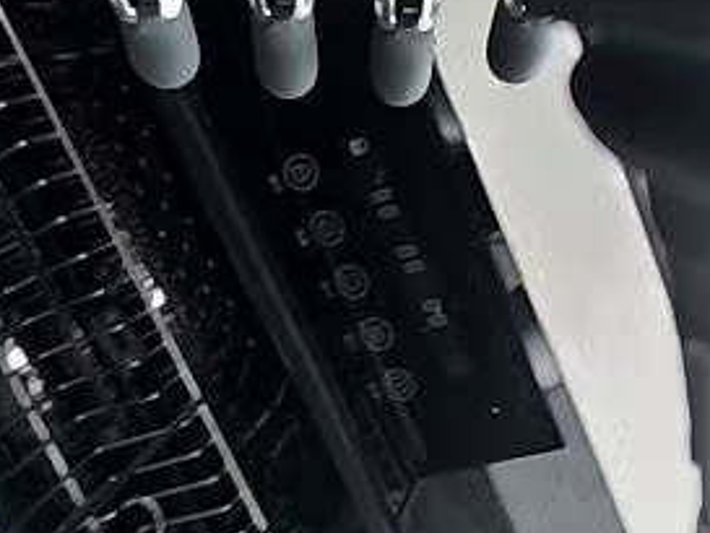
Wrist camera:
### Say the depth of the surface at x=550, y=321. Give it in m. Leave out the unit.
0.261

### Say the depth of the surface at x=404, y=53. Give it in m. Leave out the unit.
0.166

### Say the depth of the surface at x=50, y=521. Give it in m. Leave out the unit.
0.445

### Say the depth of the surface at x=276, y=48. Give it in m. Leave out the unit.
0.179

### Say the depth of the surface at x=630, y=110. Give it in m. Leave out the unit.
0.059

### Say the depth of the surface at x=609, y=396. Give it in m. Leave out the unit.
0.263

